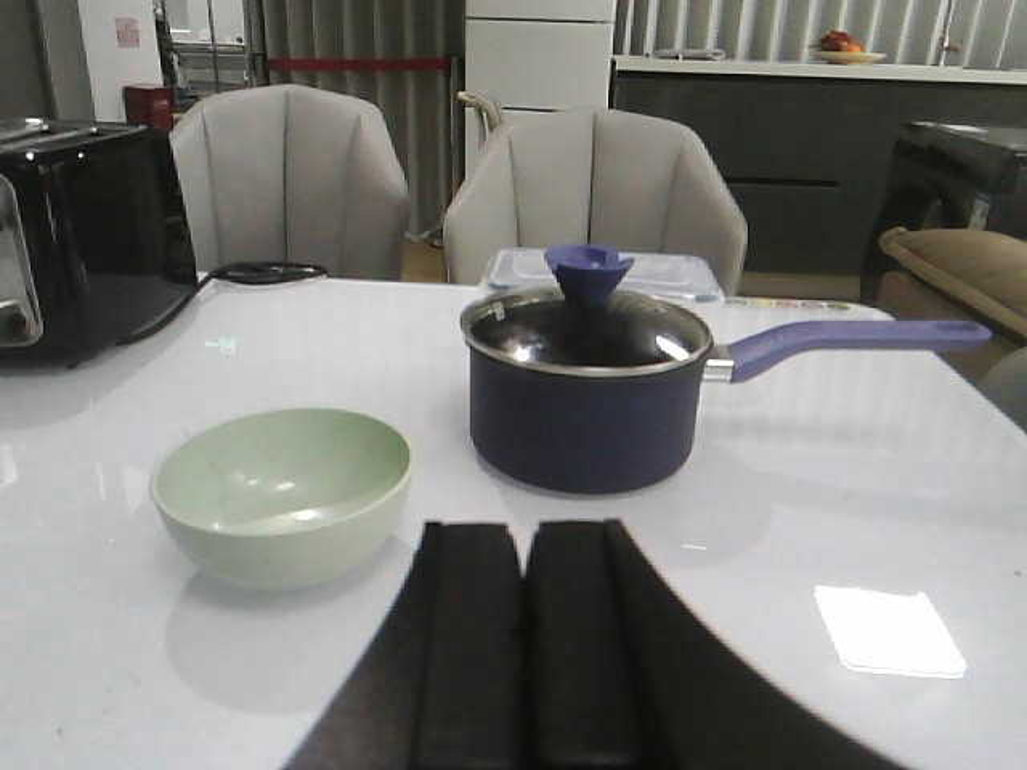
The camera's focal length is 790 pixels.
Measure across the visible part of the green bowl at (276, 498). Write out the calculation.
Physical span ≈ 12.4 cm
Edges: (153, 498), (405, 498)
Span in the image = 405 − 153 = 252 px
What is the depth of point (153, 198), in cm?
75.7
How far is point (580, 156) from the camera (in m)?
1.36
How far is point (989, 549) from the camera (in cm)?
47.5
